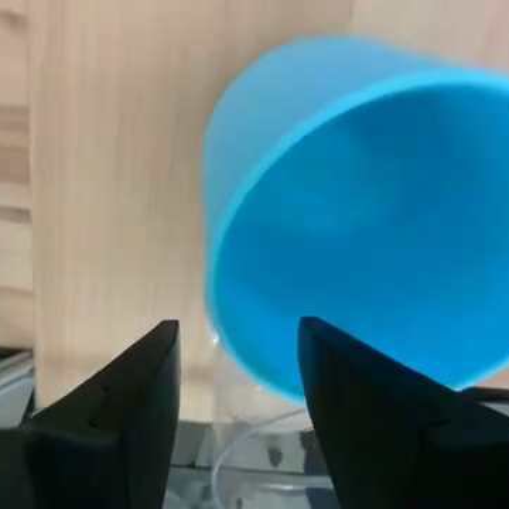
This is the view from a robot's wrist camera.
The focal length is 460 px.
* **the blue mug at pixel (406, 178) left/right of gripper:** right
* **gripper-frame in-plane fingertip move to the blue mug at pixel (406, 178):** 3 in right, 1 in up
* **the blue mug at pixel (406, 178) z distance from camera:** 6 in
